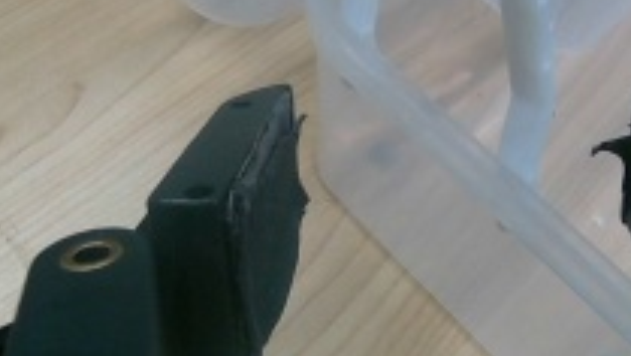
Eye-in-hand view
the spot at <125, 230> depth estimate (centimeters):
8.1
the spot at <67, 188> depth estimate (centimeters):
26.1
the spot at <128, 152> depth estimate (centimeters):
26.8
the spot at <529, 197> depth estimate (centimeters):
14.8
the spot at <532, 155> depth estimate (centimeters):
15.3
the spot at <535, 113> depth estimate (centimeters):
14.7
